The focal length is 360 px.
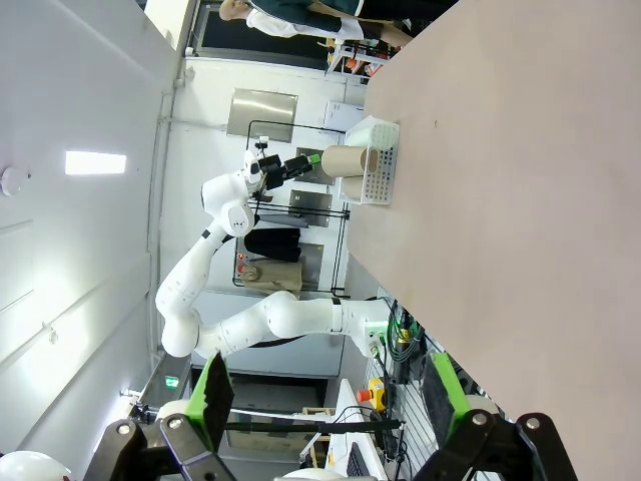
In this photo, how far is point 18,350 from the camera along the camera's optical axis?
155.6cm

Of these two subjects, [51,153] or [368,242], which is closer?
[368,242]

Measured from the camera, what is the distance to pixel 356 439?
1124mm

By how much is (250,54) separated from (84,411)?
4.118 meters

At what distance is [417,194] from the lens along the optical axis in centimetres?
68.0

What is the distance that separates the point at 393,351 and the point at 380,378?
0.125 meters

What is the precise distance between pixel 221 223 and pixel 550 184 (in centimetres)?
82.4

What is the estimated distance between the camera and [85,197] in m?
2.263

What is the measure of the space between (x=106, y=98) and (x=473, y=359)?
2938 mm

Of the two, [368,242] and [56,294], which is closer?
[368,242]

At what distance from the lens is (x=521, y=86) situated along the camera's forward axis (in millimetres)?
368

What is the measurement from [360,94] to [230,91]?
153.2 centimetres

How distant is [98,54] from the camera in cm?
195.9

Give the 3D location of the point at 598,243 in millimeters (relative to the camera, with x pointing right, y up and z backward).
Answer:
(245, 10, -257)

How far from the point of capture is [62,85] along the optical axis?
5.476ft

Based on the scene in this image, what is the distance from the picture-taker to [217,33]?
12.079 feet

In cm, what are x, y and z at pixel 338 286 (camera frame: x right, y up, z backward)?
(18.6, -38.8, -442.3)

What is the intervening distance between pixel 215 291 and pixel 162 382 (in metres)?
1.418

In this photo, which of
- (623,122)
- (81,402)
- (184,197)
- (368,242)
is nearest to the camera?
(623,122)

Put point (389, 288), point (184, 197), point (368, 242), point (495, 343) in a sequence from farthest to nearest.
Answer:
point (184, 197) > point (368, 242) > point (389, 288) > point (495, 343)

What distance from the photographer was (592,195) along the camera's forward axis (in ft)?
0.871

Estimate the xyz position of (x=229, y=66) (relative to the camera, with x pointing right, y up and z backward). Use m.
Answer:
(-1.097, 2.214, -3.792)
